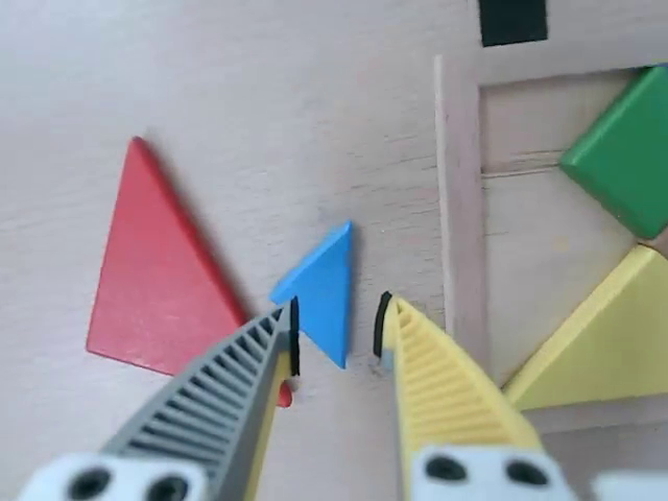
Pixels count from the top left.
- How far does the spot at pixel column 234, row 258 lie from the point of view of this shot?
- 15.1 centimeters
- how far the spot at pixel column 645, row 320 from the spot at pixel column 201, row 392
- 13.8 centimeters
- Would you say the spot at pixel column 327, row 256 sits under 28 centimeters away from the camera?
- yes
